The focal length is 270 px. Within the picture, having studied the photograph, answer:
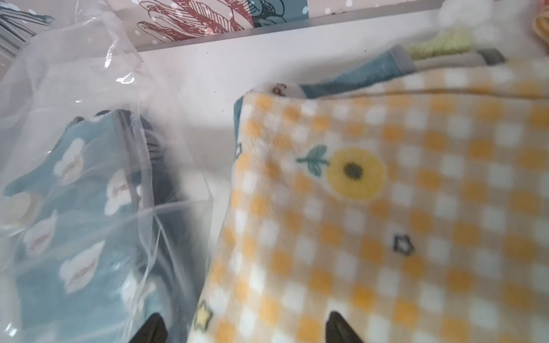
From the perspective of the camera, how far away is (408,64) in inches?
8.96

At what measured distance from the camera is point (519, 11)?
12.11 inches

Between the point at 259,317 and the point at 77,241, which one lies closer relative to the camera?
the point at 259,317

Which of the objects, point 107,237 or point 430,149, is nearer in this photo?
point 430,149

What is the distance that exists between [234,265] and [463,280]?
0.125m

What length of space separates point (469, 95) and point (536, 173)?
53mm

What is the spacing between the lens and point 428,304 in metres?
0.150

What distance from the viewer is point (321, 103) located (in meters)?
0.208

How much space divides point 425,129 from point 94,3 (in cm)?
54.1

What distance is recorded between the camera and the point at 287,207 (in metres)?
0.174

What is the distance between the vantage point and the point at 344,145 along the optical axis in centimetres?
19.0

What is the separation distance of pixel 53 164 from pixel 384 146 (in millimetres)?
452

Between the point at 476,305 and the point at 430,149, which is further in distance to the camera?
the point at 430,149

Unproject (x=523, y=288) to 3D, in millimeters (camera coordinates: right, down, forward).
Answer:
(121, 54, 148)

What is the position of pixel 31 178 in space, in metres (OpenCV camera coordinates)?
(-0.389, 0.011, 0.378)

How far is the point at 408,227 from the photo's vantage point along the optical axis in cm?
16.6

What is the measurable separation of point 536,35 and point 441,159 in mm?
225

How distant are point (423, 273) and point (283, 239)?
0.077 metres

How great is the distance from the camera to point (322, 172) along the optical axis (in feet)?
0.602

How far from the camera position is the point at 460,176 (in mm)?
172

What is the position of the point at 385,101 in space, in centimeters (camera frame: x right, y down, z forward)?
(7.4, -4.5, 19.5)

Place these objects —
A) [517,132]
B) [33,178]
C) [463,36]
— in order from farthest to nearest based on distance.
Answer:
[33,178] > [463,36] > [517,132]

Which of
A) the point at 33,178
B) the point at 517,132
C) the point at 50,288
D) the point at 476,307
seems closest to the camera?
the point at 476,307
